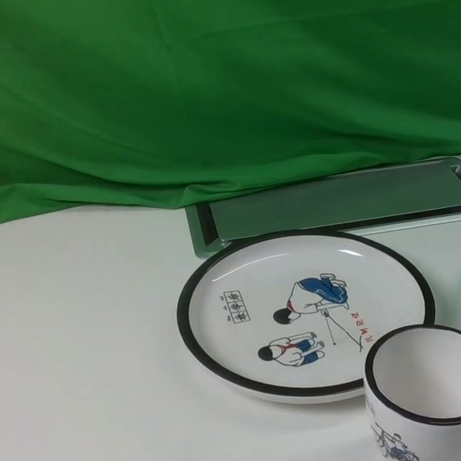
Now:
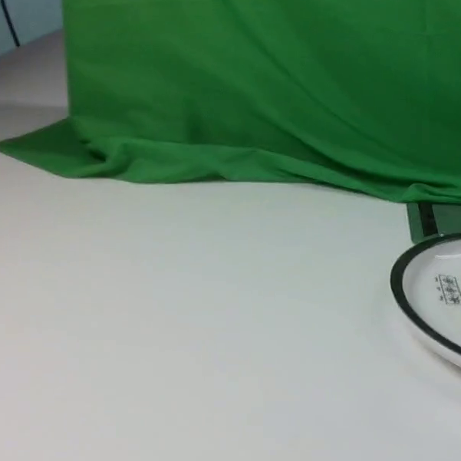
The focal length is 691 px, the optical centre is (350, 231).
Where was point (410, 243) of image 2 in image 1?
[194, 259]
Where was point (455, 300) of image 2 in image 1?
[241, 317]
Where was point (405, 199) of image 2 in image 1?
[183, 204]
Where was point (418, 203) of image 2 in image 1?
[196, 205]
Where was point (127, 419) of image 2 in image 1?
out of view
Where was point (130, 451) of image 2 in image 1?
out of view
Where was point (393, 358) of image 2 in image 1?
[193, 396]
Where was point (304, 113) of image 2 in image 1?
[57, 139]
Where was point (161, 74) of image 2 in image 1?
out of view
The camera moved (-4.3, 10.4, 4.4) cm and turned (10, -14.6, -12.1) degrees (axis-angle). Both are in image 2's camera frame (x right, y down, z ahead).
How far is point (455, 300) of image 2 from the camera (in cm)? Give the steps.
Same point in image 1: (241, 317)
Lens distortion: small
Without the rotation = (241, 317) rotated by (-10, 14.6, 12.1) degrees = (388, 435)
Parallax in y = 435 - 300 = 135 px
Pixels from centre = 435 - 231 = 204 px
Depth = (focal length × move down - pixels from centre × move ahead) / parallax = (691 × 10.4 - 204 × 4.4) / 135 = (7186.4 - 897.6) / 135 = 6288.8 / 135 = 46.6 cm
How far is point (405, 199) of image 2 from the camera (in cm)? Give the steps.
Same point in image 1: (183, 204)
Lens distortion: small
Without the rotation = (183, 204) rotated by (-10, 14.6, 12.1) degrees = (357, 309)
Parallax in y = 309 - 199 = 110 px
Pixels from centre = 309 - 231 = 78 px
Depth = (focal length × move down - pixels from centre × move ahead) / parallax = (691 × 10.4 - 78 × 4.4) / 110 = (7186.4 - 343.2) / 110 = 6843.2 / 110 = 62.2 cm
